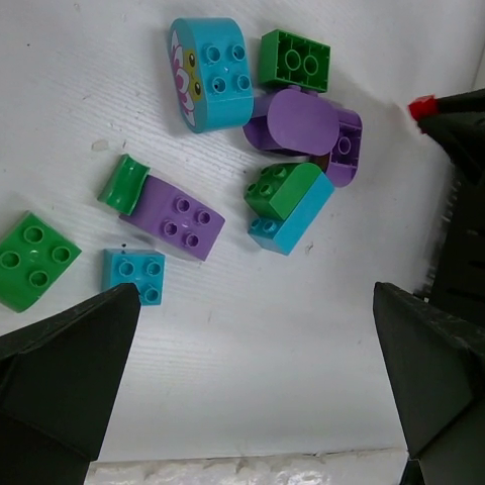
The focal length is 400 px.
left or right of the gripper, the blue lego at (210, 70)?
A: left B: right
A: left
distance from fingertips to the green brick at (282, 184)?
A: 5 in B: 3 in
A: 5 in
How big is the sideways gap from the hand to the green lego at (15, 273), and which way?
A: left: 5 in B: right: 5 in
A: left: 5 in
